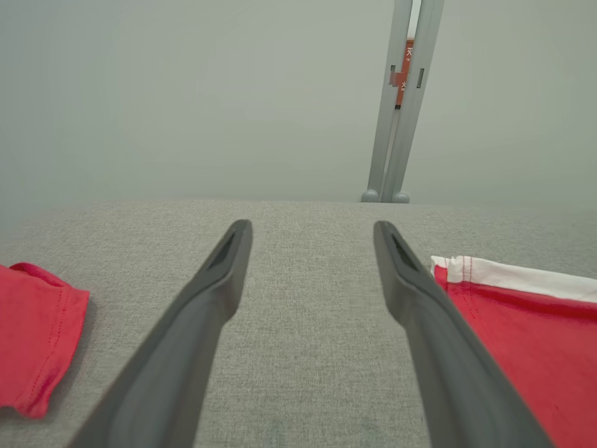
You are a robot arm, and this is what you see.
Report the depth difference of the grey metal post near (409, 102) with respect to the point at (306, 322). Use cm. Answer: about 36.2 centimeters
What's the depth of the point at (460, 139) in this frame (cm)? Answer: about 61.3 centimeters
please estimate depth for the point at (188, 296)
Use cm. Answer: about 7.4 centimeters
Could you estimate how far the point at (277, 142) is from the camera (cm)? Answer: about 63.1 centimeters
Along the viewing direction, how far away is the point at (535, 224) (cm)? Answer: about 34.9 centimeters
